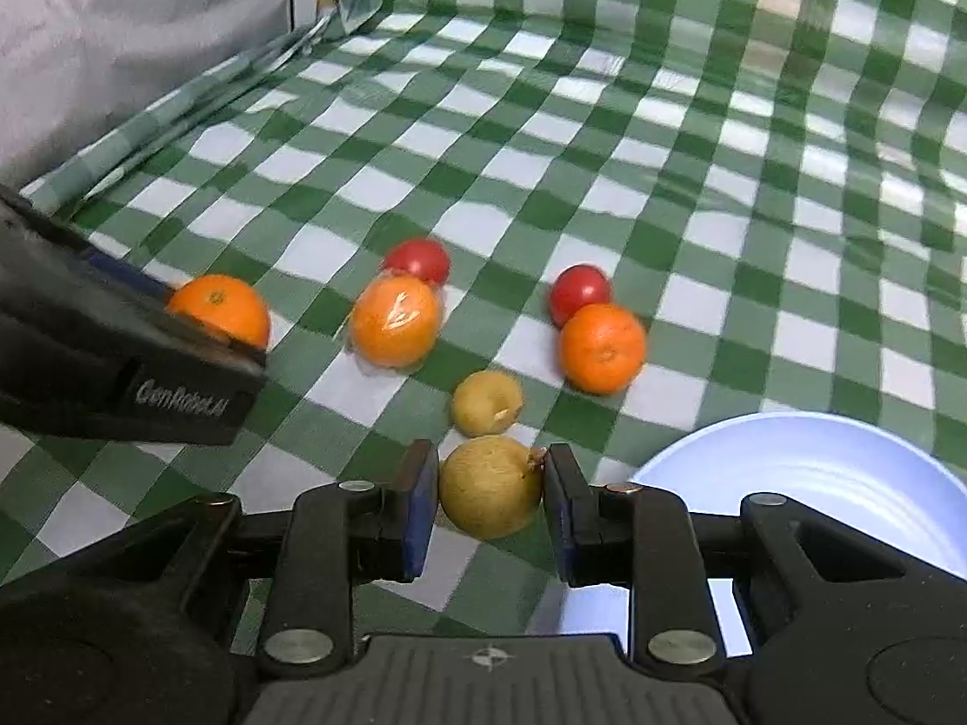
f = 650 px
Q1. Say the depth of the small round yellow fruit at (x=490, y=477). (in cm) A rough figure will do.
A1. roughly 13 cm

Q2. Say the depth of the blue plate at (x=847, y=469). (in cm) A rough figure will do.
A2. roughly 24 cm

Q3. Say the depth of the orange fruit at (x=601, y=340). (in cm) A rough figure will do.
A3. roughly 27 cm

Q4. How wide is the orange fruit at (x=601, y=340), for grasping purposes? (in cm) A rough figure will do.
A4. roughly 4 cm

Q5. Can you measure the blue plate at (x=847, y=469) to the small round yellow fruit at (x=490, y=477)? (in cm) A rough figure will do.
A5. roughly 19 cm

